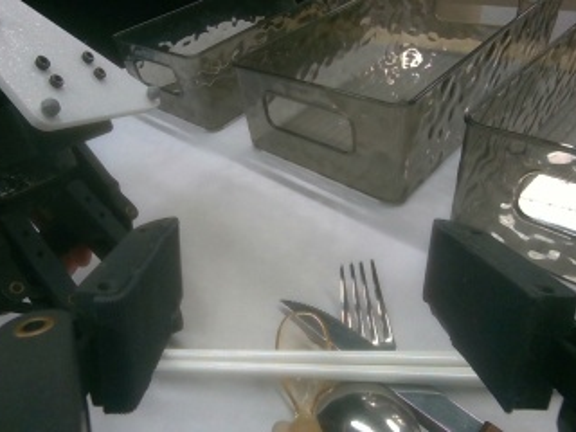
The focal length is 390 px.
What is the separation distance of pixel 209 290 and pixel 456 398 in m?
0.141

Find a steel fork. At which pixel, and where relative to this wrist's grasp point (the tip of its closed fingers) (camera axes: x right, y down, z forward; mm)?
(360,301), offset (37, 41, 106)

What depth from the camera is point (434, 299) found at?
10.7 cm

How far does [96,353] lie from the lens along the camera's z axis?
0.067 meters

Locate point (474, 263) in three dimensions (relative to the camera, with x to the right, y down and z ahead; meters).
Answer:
(0.040, 0.010, 0.086)

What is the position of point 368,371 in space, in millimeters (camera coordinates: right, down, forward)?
(35, 70, 177)

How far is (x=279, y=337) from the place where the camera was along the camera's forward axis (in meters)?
0.208

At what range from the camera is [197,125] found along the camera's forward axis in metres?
0.393

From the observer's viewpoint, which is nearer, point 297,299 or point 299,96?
point 297,299

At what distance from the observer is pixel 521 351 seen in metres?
0.075

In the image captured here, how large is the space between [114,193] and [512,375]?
189mm

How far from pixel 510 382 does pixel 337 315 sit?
0.459ft

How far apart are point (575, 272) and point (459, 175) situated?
0.073m

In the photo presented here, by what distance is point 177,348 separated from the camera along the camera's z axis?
0.211 meters

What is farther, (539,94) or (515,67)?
(515,67)

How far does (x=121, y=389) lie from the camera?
69 millimetres

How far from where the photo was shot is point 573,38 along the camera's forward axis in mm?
274
